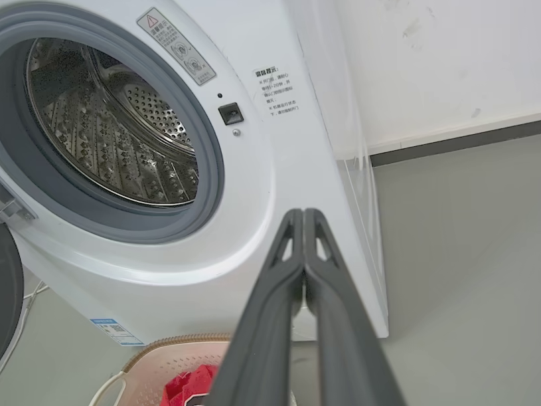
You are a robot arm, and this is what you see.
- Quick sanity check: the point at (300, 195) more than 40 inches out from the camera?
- No
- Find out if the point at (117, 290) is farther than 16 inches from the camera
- Yes
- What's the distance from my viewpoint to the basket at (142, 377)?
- About 23.0 inches
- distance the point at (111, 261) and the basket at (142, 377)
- About 8.2 inches
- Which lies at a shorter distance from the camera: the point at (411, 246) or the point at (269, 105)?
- The point at (269, 105)
